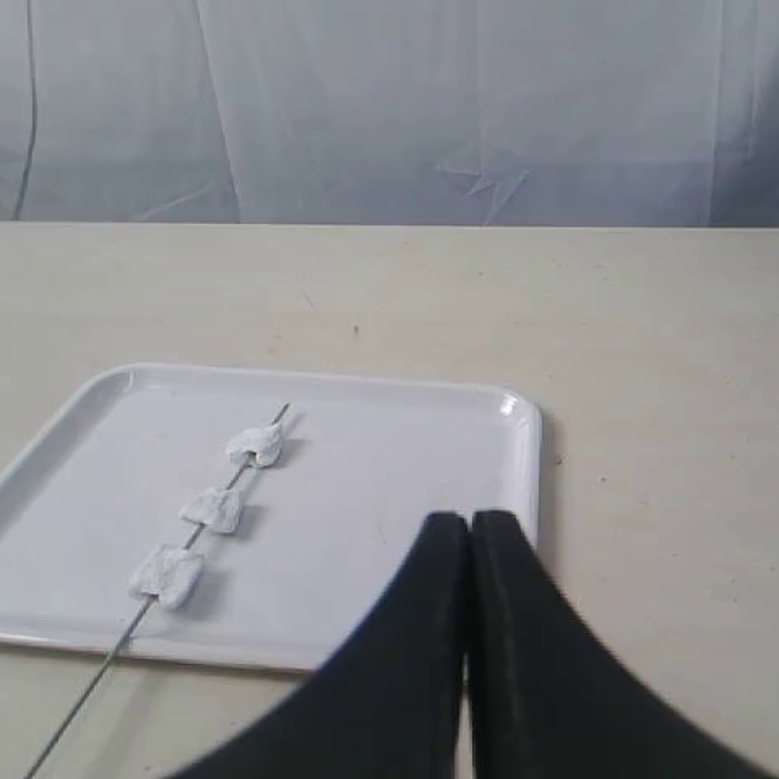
Which way, and how far, should the hand shift sideways to be centered on the skewer at 77,706? Reply in plain English. Compared with the fingertips, the skewer at 77,706 sits off to the side by 145 mm left.
What's the left-right separation from the fingertips to the tray at 396,473? Reply in plain English. The TCP must translate sideways to align with the tray at 396,473, by 37 mm left.
How far away along the pointing direction is the skewer at 77,706 from the gripper fingertips? Reply in plain English. The approach-axis offset between the TCP and the skewer at 77,706 is 135 mm.
In the tool frame, what's the up/down move from the current aim to the skewer at 77,706? Reply in plain English. In the eye-in-hand camera, the up/down gap between the gripper's aim and the skewer at 77,706 is 154 mm down.
